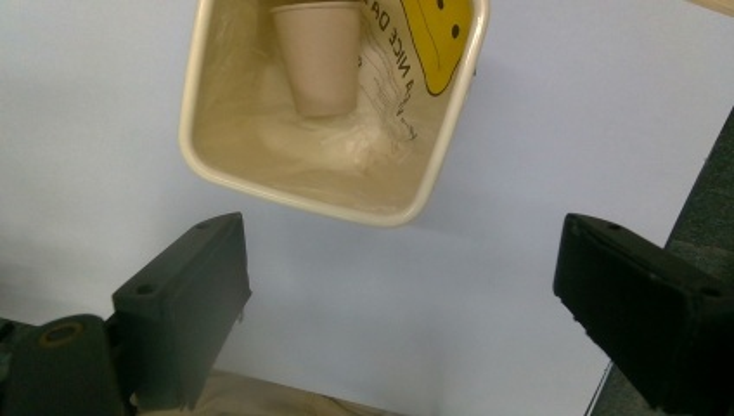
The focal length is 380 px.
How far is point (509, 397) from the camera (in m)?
0.431
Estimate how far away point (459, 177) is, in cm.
37.1
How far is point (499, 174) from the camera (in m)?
0.371
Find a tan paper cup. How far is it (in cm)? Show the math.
Location: (317, 26)
Endpoints: (284, 58), (357, 58)
Size in pixels = 357 − 284 = 73 px
Actual size ≈ 6.1 cm
Depth = focal length × actual size / size in pixels = 380 × 6.1 / 73 = 31.8 cm
